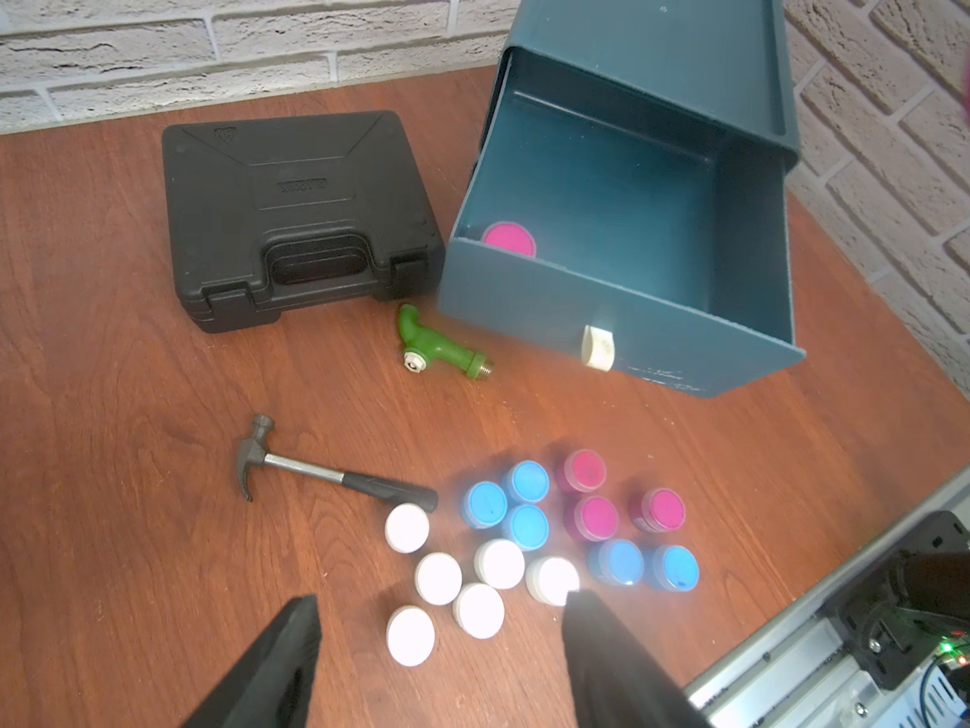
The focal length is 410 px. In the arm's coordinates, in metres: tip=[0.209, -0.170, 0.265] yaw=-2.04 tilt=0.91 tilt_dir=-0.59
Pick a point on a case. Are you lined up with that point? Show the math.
Case: pixel (300, 214)
Spot straight below the gripper: (395, 585)
Error right in the image ≈ -0.104 m
Error up in the image ≈ 0.285 m
Image right, in the arm's axes = (cos(yaw), sin(yaw)) = (cos(-2.04), sin(-2.04)) = (-0.452, -0.892)
Image up, in the arm's axes = (-sin(yaw), cos(yaw)) = (0.892, -0.452)
Move = error right × image right + error up × image up = -0.104 × (-0.452, -0.892) + 0.285 × (0.892, -0.452) = (0.301, -0.036) m
Target = tip + move = (0.209, -0.170) + (0.301, -0.036) = (0.510, -0.206) m
Length of the move = √(0.301² + (-0.036)²) = 0.303 m
Lined up (within 0.02 m)? 0.303 ≥ 0.02, so no
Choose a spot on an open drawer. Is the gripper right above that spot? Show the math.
Open drawer: pixel (659, 333)
Spot straight below the gripper: (395, 585)
Error right in the image ≈ 0.119 m
Error up in the image ≈ 0.112 m
Image right, in the arm's axes = (cos(yaw), sin(yaw)) = (cos(-2.04), sin(-2.04)) = (-0.452, -0.892)
Image up, in the arm's axes = (-sin(yaw), cos(yaw)) = (0.892, -0.452)
Move = error right × image right + error up × image up = 0.119 × (-0.452, -0.892) + 0.112 × (0.892, -0.452) = (0.046, -0.157) m
Target = tip + move = (0.209, -0.170) + (0.046, -0.157) = (0.255, -0.327) m
Length of the move = √(0.046² + (-0.157)²) = 0.164 m
Lined up (within 0.02 m)? 0.164 ≥ 0.02, so no
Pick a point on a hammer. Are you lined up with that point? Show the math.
Hammer: pixel (312, 469)
Spot straight below the gripper: (395, 585)
Error right in the image ≈ -0.075 m
Error up in the image ≈ 0.083 m
Image right, in the arm's axes = (cos(yaw), sin(yaw)) = (cos(-2.04), sin(-2.04)) = (-0.452, -0.892)
Image up, in the arm's axes = (-sin(yaw), cos(yaw)) = (0.892, -0.452)
Move = error right × image right + error up × image up = -0.075 × (-0.452, -0.892) + 0.083 × (0.892, -0.452) = (0.108, 0.029) m
Target = tip + move = (0.209, -0.170) + (0.108, 0.029) = (0.317, -0.141) m
Length of the move = √(0.108² + 0.029²) = 0.112 m
Lined up (within 0.02 m)? 0.112 ≥ 0.02, so no
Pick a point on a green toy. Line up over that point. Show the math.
Green toy: pixel (439, 343)
Spot straight below the gripper: (395, 585)
Error right in the image ≈ 0.030 m
Error up in the image ≈ 0.195 m
Image right, in the arm's axes = (cos(yaw), sin(yaw)) = (cos(-2.04), sin(-2.04)) = (-0.452, -0.892)
Image up, in the arm's axes = (-sin(yaw), cos(yaw)) = (0.892, -0.452)
Move = error right × image right + error up × image up = 0.030 × (-0.452, -0.892) + 0.195 × (0.892, -0.452) = (0.160, -0.115) m
Target = tip + move = (0.209, -0.170) + (0.160, -0.115) = (0.369, -0.285) m
Length of the move = √(0.160² + (-0.115)²) = 0.197 m
Lined up before moving (within 0.02 m)? 0.197 ≥ 0.02, so no
